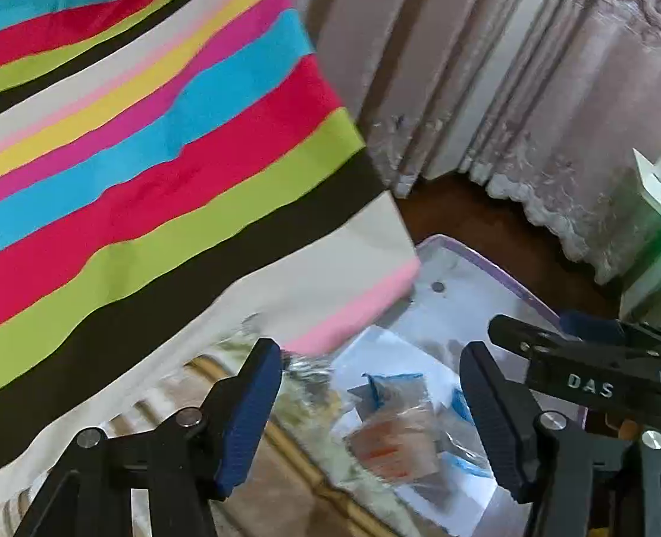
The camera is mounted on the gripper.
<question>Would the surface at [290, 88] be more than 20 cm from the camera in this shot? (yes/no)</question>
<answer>Yes</answer>
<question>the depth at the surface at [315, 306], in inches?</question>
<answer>10 in</answer>
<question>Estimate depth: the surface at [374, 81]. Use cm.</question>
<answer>85 cm</answer>
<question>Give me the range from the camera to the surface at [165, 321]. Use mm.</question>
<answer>217 mm</answer>
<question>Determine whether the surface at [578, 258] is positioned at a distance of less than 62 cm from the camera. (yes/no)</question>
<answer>No</answer>
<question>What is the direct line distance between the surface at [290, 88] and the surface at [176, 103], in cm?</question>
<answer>12 cm</answer>
